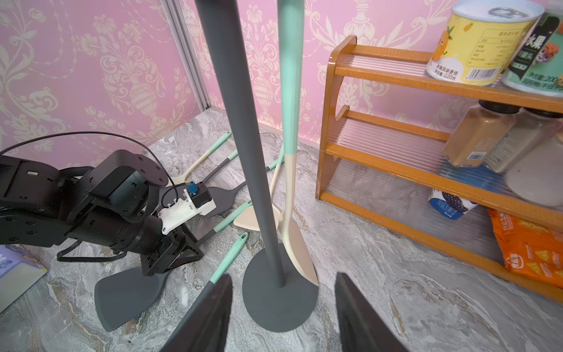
<question>Where do I need to move, side to side and up and down, to be pointing at the spatula at 287,153? A rough figure will do.</question>
<answer>The sideways and vertical offset from the gripper's axis to the spatula at 287,153 is 0.00m right and 0.03m up.</answer>
<question>What's the forward offset of the spatula at 287,153 from the fingertips along the tool axis? A rough figure will do.</question>
<answer>The forward distance from the fingertips along the approach axis to the spatula at 287,153 is 0.08m.</answer>
